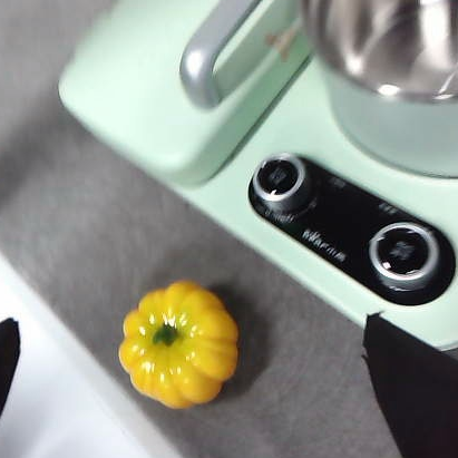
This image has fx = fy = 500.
Measure how far the pumpkin is from the gripper's fingertips. Use a full sentence. The distance separating the pumpkin from the fingertips is 8.0 inches.
